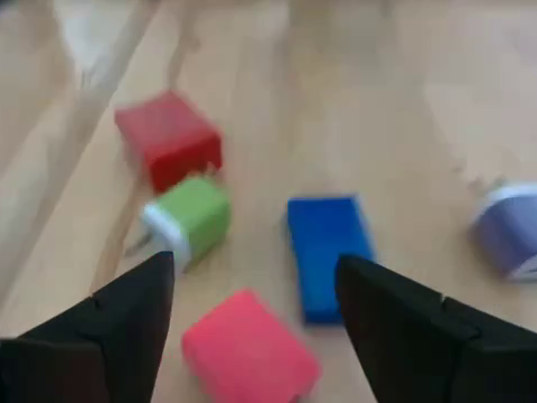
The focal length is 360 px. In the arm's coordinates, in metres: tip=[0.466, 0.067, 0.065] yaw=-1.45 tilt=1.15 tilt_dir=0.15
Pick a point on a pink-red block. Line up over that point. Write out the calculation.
Pink-red block: at (250, 353)
Going straight down, the gripper lands at: (251, 313)
Error right in the image ≈ -0.001 m
Error up in the image ≈ -0.014 m
Image right, in the arm's axes = (cos(yaw), sin(yaw)) = (cos(-1.45), sin(-1.45)) = (0.121, -0.993)
Image up, in the arm's axes = (-sin(yaw), cos(yaw)) = (0.993, 0.121)
Move = error right × image right + error up × image up = -0.001 × (0.121, -0.993) + (-0.014) × (0.993, 0.121) = (-0.014, -0.001) m
Target = tip + move = (0.466, 0.067) + (-0.014, -0.001) = (0.452, 0.066) m
Distance to move = √((-0.014)² + (-0.001)²) = 0.014 m
Lined up already (within 0.02 m)? 0.014 < 0.02, so yes
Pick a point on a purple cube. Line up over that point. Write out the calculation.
Purple cube: at (526, 228)
Going straight down, the gripper lands at: (251, 313)
Error right in the image ≈ 0.120 m
Error up in the image ≈ 0.038 m
Image right, in the arm's axes = (cos(yaw), sin(yaw)) = (cos(-1.45), sin(-1.45)) = (0.121, -0.993)
Image up, in the arm's axes = (-sin(yaw), cos(yaw)) = (0.993, 0.121)
Move = error right × image right + error up × image up = 0.120 × (0.121, -0.993) + 0.038 × (0.993, 0.121) = (0.052, -0.115) m
Target = tip + move = (0.466, 0.067) + (0.052, -0.115) = (0.518, -0.048) m
Distance to move = √(0.052² + (-0.115)²) = 0.126 m
Lined up already (within 0.02 m)? 0.126 ≥ 0.02, so no
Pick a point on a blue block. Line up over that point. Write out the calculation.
Blue block: at (328, 256)
Going straight down, the gripper lands at: (251, 313)
Error right in the image ≈ 0.036 m
Error up in the image ≈ 0.034 m
Image right, in the arm's axes = (cos(yaw), sin(yaw)) = (cos(-1.45), sin(-1.45)) = (0.121, -0.993)
Image up, in the arm's axes = (-sin(yaw), cos(yaw)) = (0.993, 0.121)
Move = error right × image right + error up × image up = 0.036 × (0.121, -0.993) + 0.034 × (0.993, 0.121) = (0.038, -0.032) m
Target = tip + move = (0.466, 0.067) + (0.038, -0.032) = (0.504, 0.035) m
Distance to move = √(0.038² + (-0.032)²) = 0.050 m
Lined up already (within 0.02 m)? 0.050 ≥ 0.02, so no
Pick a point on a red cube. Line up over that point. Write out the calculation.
Red cube: at (168, 139)
Going straight down, the gripper lands at: (251, 313)
Error right in the image ≈ -0.040 m
Error up in the image ≈ 0.104 m
Image right, in the arm's axes = (cos(yaw), sin(yaw)) = (cos(-1.45), sin(-1.45)) = (0.121, -0.993)
Image up, in the arm's axes = (-sin(yaw), cos(yaw)) = (0.993, 0.121)
Move = error right × image right + error up × image up = -0.040 × (0.121, -0.993) + 0.104 × (0.993, 0.121) = (0.098, 0.052) m
Target = tip + move = (0.466, 0.067) + (0.098, 0.052) = (0.564, 0.119) m
Distance to move = √(0.098² + 0.052²) = 0.111 m
Lined up already (within 0.02 m)? 0.111 ≥ 0.02, so no
